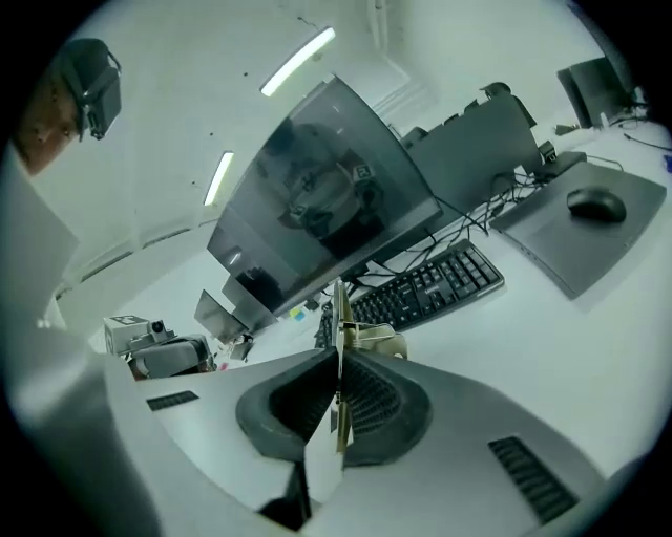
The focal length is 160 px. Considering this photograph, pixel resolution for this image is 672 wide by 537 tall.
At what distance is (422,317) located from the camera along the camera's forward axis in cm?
25.1

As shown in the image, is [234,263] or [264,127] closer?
[234,263]

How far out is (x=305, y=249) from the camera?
0.401 m

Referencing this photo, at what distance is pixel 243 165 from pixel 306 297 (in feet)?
12.695

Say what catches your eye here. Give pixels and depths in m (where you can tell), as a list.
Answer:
- dark monitor [316, 200]: 0.332 m
- grey mat [567, 257]
- mouse [595, 205]
- yellowish bracket [378, 339]
- keyboard [425, 293]: 0.279 m

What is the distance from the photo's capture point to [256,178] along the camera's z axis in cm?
32.3

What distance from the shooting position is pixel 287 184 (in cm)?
32.1

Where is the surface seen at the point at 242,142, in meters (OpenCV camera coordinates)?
(-1.803, -2.390, 2.246)

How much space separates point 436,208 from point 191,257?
420.0 cm

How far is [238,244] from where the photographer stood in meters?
0.435

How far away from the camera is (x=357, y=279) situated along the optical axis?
52.7 cm

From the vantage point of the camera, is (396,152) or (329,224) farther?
(329,224)

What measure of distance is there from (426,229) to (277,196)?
420 millimetres

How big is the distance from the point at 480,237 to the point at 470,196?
14.5 cm

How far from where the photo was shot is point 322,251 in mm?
395

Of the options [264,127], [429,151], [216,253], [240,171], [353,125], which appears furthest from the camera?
[240,171]

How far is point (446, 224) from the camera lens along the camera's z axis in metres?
0.413

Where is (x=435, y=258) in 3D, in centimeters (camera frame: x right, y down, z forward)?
(21.3, -2.2, 31.6)
